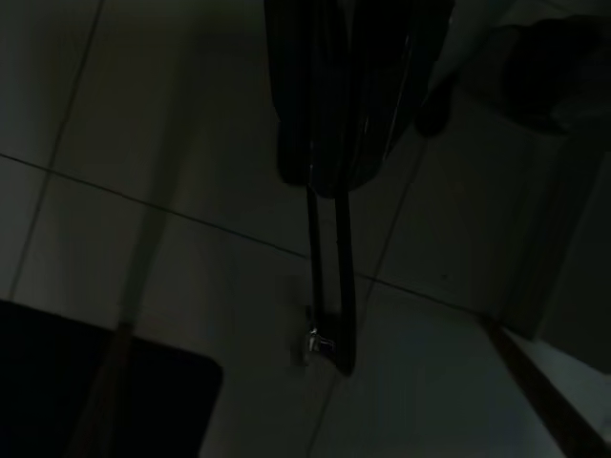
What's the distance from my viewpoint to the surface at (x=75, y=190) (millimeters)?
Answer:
623 mm
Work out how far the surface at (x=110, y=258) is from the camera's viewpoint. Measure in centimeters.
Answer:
63.3 cm
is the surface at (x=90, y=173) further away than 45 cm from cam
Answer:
yep
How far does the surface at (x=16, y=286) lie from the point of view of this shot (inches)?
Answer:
24.6 in
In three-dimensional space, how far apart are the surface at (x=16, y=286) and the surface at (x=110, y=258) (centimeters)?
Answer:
15.5 cm
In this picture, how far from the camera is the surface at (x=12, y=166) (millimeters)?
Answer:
610 mm
